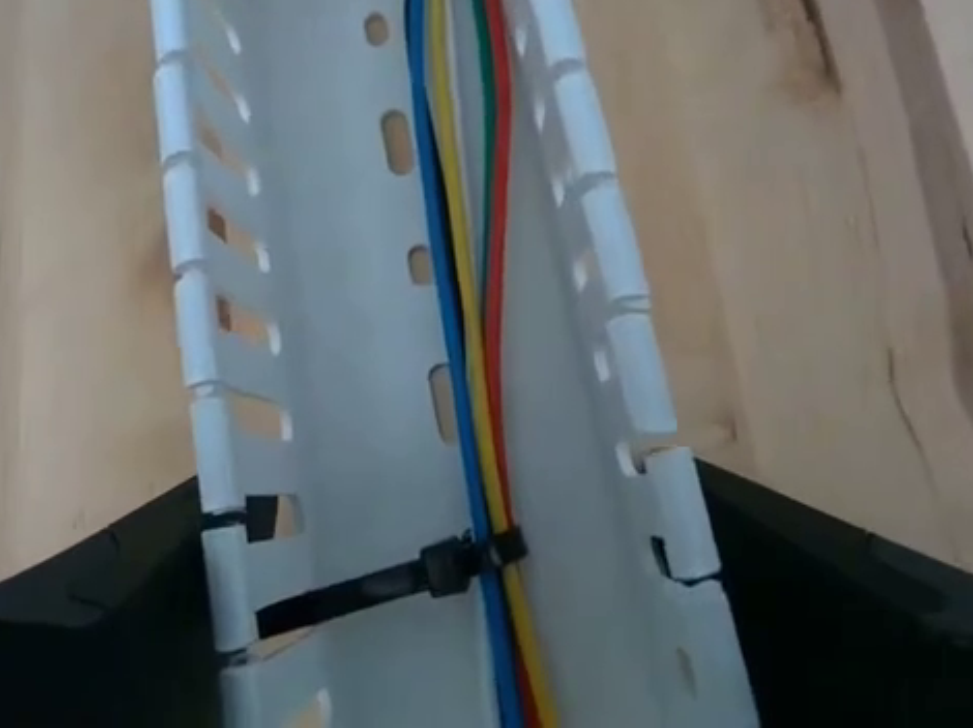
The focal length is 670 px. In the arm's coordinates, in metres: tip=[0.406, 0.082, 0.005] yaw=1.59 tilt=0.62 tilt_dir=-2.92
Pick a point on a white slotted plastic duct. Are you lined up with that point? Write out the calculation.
White slotted plastic duct: pixel (433, 377)
Where the gripper would land, going straight down: (480, 479)
Error right in the picture ≈ -0.008 m
Error up in the picture ≈ 0.018 m
Picture right, in the arm's axes = (cos(yaw), sin(yaw)) = (cos(1.59), sin(1.59)) = (-0.019, 1.000)
Picture up, in the arm's axes = (-sin(yaw), cos(yaw)) = (-1.000, -0.019)
Move = error right × picture right + error up × picture up = -0.008 × (-0.019, 1.000) + 0.018 × (-1.000, -0.019) = (-0.018, -0.008) m
Target = tip + move = (0.406, 0.082) + (-0.018, -0.008) = (0.388, 0.074) m
Distance to move = √((-0.018)² + (-0.008)²) = 0.01970 m
Lined up (within 0.02 m)? 0.01970 < 0.02, so yes
